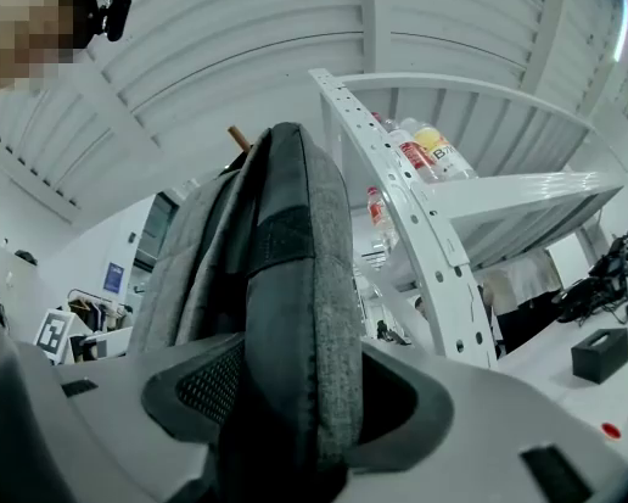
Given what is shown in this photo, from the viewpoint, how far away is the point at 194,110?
3.231 feet

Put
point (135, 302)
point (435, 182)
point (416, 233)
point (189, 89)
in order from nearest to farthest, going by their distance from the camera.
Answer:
point (416, 233)
point (435, 182)
point (189, 89)
point (135, 302)

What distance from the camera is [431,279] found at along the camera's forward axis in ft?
0.48

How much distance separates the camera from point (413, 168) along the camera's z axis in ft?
0.67

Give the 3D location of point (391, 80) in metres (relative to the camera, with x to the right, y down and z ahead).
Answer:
(0.214, -0.436, 0.356)

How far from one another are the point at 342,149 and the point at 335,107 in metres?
0.28

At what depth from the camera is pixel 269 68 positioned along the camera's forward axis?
89.1 centimetres

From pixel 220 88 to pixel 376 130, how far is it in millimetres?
1385

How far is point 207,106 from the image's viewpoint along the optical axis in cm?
99.8

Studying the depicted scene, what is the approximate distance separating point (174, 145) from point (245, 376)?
1839 millimetres

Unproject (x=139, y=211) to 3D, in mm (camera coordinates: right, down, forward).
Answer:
(-3138, -692, 2437)

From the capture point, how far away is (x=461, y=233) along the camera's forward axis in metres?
0.20

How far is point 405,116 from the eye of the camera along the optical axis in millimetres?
476

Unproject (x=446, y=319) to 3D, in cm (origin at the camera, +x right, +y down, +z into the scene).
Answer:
(10.7, 5.5, 13.1)

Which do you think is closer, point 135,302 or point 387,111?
point 387,111

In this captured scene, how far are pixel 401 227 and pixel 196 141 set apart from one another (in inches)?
67.35

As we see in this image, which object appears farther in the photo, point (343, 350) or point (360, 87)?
point (360, 87)

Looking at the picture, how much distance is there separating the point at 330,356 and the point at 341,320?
1.8cm

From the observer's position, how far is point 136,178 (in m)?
1.24

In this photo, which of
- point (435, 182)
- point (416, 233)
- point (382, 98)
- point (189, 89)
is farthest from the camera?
point (189, 89)

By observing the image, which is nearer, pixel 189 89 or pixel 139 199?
pixel 189 89

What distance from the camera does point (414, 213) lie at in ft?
0.58
